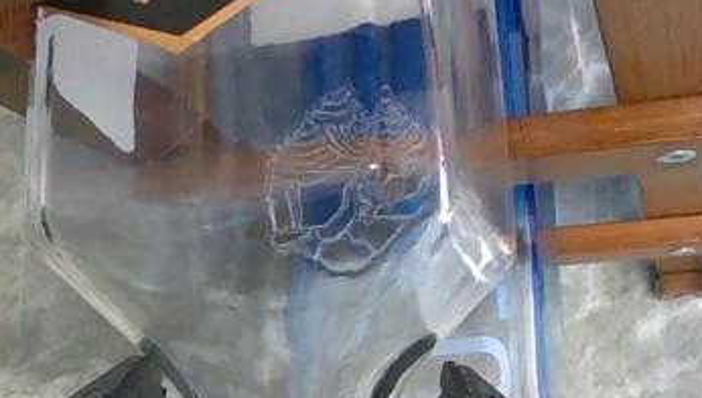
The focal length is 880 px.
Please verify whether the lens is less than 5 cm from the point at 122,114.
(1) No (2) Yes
1
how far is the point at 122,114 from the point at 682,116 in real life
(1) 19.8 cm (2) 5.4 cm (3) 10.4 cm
3
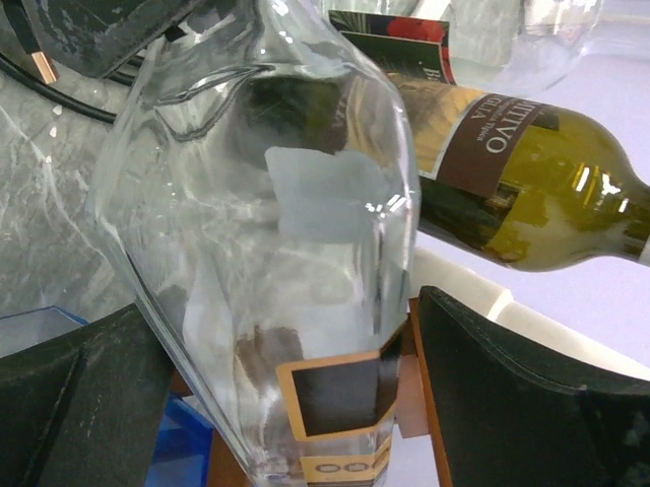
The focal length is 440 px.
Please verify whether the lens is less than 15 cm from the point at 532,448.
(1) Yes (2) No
1
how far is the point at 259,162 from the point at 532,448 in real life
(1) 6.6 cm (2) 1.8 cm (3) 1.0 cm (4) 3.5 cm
1
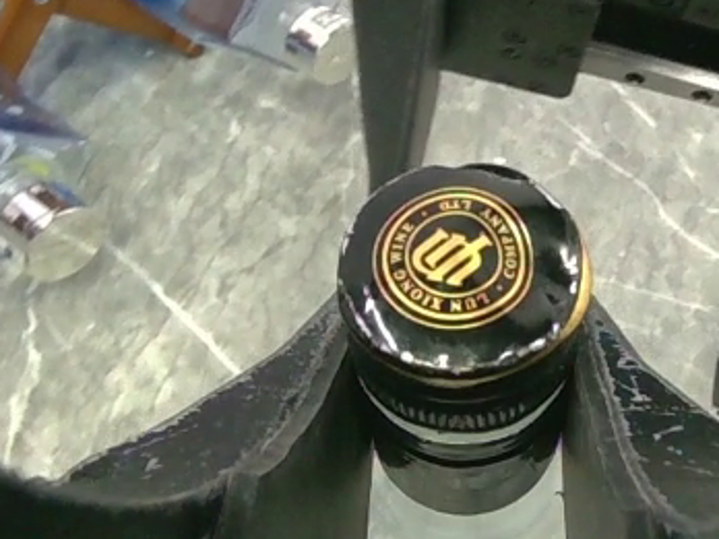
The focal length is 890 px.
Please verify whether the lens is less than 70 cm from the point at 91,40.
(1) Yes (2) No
1
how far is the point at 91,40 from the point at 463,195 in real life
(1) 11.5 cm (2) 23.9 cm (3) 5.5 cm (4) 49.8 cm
4
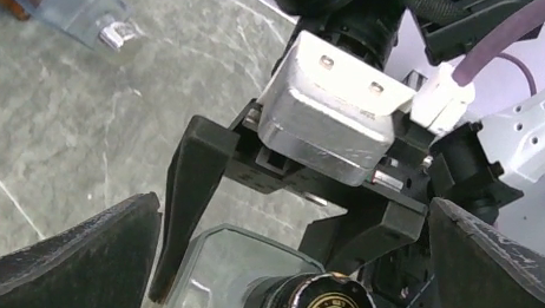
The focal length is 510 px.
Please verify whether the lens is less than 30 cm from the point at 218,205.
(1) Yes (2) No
2
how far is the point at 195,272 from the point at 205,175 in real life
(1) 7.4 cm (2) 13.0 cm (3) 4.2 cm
3
